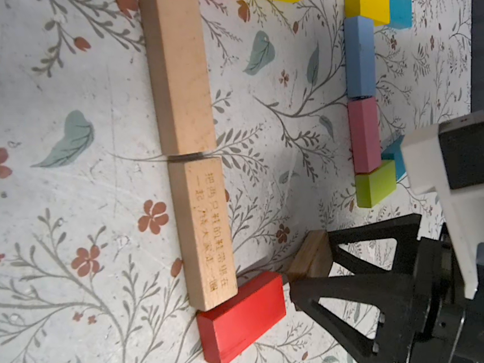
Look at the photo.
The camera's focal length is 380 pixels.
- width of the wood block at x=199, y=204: 1 in
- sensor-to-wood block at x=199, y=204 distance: 8 in
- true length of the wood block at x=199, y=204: 3 in
